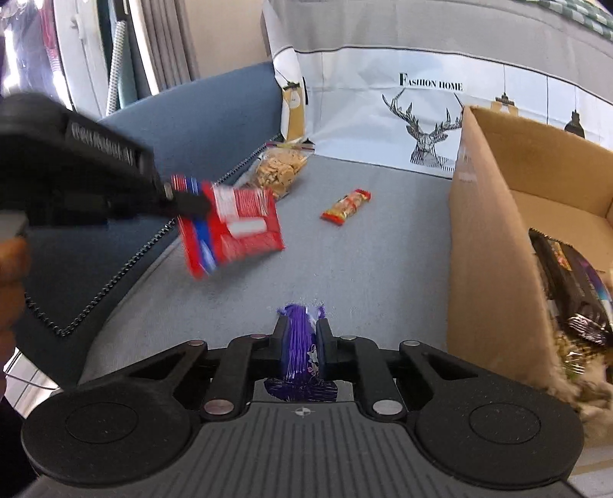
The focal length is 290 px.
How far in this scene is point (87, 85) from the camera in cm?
62.5

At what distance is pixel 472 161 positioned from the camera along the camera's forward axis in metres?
0.198

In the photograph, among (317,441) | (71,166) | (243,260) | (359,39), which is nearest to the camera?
(317,441)

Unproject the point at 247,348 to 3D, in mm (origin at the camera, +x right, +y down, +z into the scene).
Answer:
(-18, 29, 86)

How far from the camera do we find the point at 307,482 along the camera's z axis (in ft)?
0.120

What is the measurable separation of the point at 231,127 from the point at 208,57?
0.658 meters

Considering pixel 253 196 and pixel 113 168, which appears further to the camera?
pixel 253 196

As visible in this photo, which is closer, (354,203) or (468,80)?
(354,203)

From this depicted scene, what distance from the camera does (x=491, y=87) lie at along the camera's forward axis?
0.384 m

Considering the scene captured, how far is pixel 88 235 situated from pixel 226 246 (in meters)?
0.137

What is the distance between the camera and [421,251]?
27.9 cm

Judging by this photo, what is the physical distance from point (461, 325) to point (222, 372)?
161mm

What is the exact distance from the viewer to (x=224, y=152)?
0.366m

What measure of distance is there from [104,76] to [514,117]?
3.519ft

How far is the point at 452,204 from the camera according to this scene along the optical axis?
0.308m

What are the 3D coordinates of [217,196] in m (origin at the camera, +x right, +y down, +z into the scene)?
(-0.063, -0.044, 0.200)

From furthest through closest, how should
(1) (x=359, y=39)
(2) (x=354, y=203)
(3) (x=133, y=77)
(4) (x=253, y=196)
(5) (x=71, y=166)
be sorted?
(3) (x=133, y=77) → (1) (x=359, y=39) → (2) (x=354, y=203) → (4) (x=253, y=196) → (5) (x=71, y=166)

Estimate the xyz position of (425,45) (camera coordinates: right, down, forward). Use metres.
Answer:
(0.235, -0.412, 0.405)

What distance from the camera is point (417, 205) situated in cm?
34.0

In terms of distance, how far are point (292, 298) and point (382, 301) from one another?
0.256 ft

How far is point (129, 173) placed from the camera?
91mm

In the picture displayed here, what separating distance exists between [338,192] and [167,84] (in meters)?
0.727

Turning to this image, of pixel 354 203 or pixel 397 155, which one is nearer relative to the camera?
pixel 354 203
